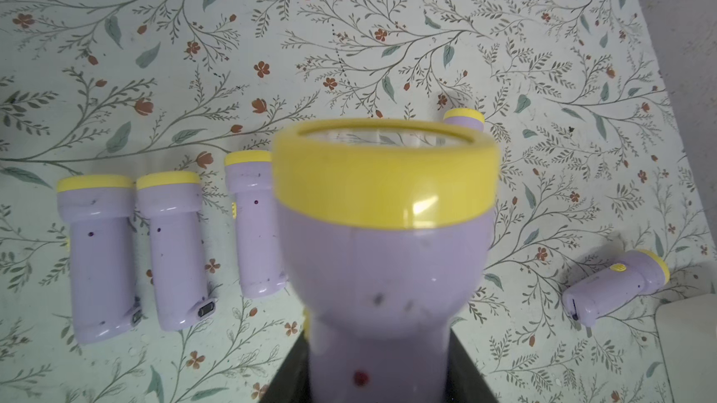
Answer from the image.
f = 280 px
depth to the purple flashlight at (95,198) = 0.21m
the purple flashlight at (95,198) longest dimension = 0.12m
